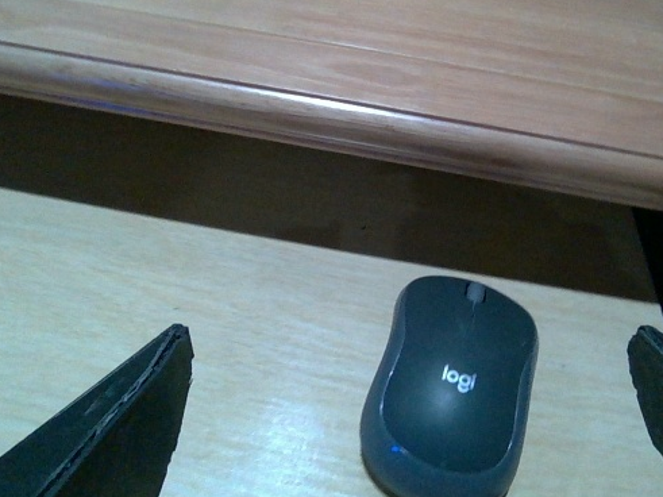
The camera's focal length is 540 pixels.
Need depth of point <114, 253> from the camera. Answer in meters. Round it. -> Approximately 0.25 m.
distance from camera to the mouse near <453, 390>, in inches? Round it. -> It's about 7 in away.
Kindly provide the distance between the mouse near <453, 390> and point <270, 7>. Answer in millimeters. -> Roughly 199 mm.
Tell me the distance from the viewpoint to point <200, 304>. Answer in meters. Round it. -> Depth: 0.23 m.
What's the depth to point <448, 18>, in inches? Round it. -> Depth: 10 in.
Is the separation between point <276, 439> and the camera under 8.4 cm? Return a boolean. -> false
